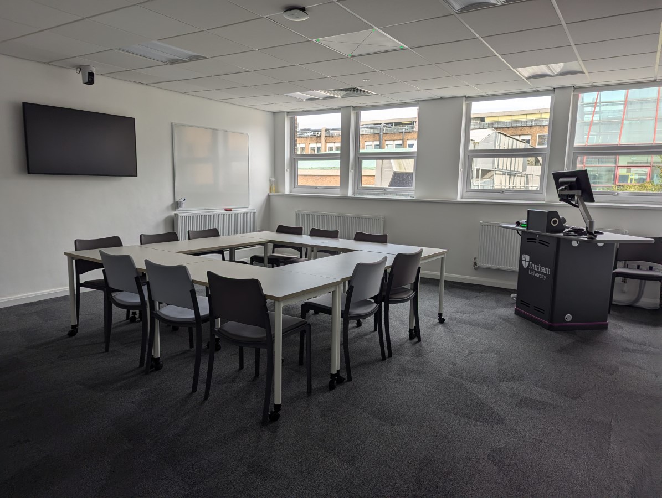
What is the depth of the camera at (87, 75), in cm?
491.8
